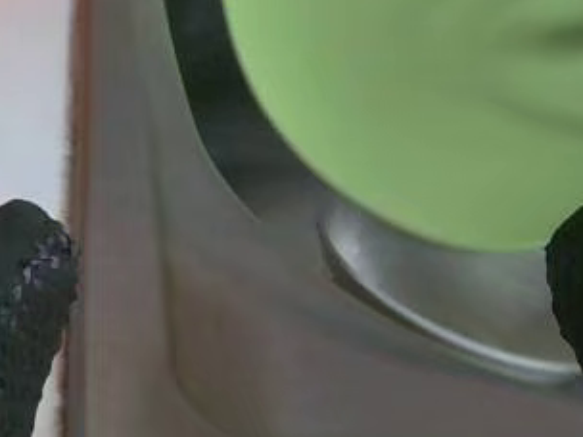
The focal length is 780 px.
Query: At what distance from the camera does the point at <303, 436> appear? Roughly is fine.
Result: About 166 millimetres.
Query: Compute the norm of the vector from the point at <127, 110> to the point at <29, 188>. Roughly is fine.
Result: About 48 millimetres.
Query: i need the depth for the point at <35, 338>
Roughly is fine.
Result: About 83 millimetres.
